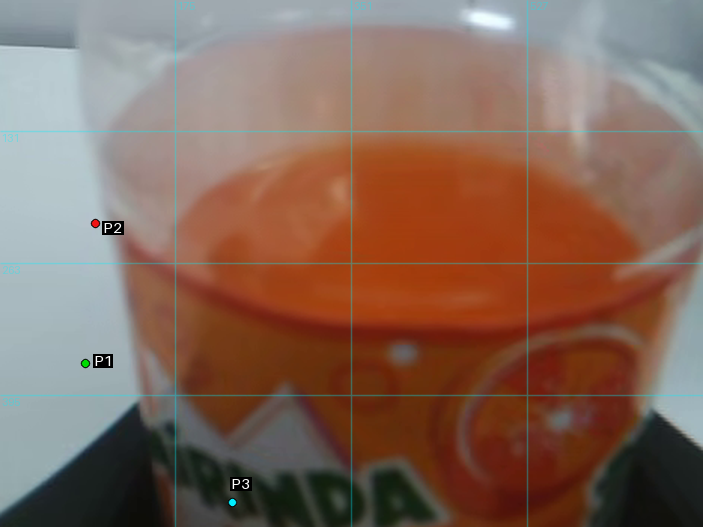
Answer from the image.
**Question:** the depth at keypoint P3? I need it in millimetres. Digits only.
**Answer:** 65

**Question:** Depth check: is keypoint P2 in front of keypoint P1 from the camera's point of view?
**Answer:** No

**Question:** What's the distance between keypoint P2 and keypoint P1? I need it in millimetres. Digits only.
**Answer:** 89

